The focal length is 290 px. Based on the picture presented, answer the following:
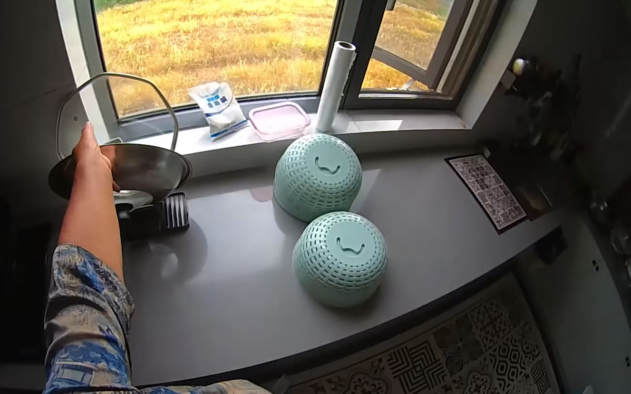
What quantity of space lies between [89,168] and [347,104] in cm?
86.6

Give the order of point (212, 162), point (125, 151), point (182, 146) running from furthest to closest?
point (212, 162) > point (182, 146) > point (125, 151)

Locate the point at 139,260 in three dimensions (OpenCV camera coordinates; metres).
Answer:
(-0.469, 0.167, 0.672)

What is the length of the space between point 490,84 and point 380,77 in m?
3.474

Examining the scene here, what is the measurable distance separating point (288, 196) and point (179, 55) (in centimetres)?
445.1

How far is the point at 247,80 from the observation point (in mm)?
3443

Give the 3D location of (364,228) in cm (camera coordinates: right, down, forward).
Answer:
(12.1, 7.6, 71.6)

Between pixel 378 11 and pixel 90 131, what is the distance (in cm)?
79.4

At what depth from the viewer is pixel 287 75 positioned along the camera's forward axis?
11.844 ft

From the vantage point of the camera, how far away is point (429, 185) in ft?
5.289

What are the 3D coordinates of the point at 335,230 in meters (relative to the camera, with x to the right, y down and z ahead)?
(0.048, 0.078, 0.696)

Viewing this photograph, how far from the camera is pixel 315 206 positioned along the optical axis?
29.79 inches

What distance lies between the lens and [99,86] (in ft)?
1.916

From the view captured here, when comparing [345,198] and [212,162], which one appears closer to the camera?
[345,198]

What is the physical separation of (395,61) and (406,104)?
228 millimetres

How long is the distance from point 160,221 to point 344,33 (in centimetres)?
77.4

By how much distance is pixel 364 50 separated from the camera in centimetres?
83.7

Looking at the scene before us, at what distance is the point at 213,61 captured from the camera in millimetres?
4015

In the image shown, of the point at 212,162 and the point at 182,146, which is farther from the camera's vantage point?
the point at 212,162

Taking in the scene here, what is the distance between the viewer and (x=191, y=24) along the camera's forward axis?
16.530 feet

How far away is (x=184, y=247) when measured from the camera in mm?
770

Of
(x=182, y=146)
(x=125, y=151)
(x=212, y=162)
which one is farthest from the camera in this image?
(x=212, y=162)

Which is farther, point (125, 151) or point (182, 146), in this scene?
point (182, 146)
